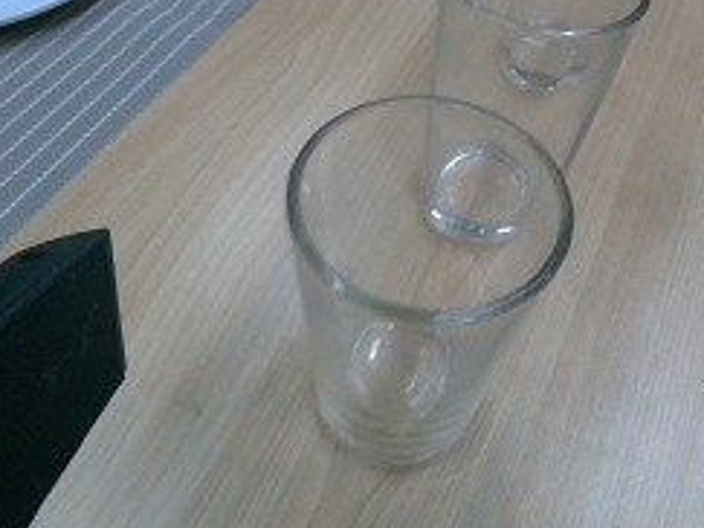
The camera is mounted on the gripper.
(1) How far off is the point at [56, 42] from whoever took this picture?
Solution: Close to 0.334 m.
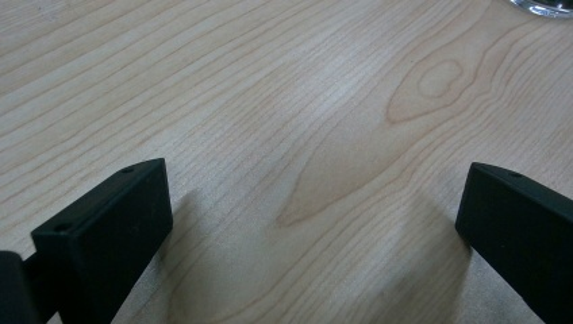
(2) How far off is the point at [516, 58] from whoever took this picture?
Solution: Close to 0.125 m.
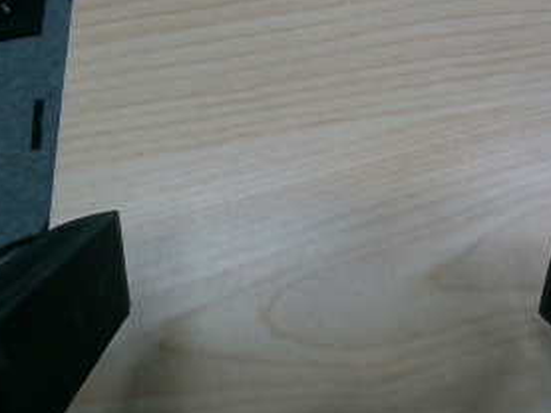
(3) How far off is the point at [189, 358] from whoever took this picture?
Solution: Close to 0.103 m.
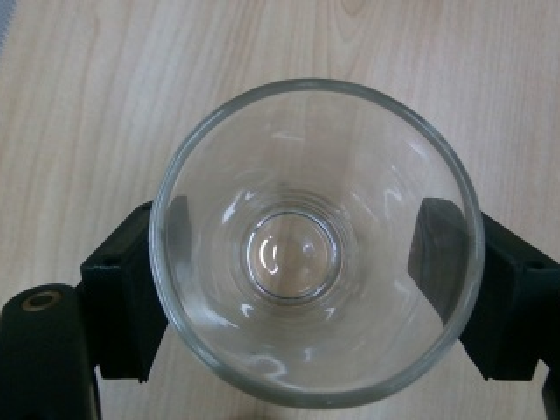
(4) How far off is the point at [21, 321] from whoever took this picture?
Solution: Close to 0.064 m.
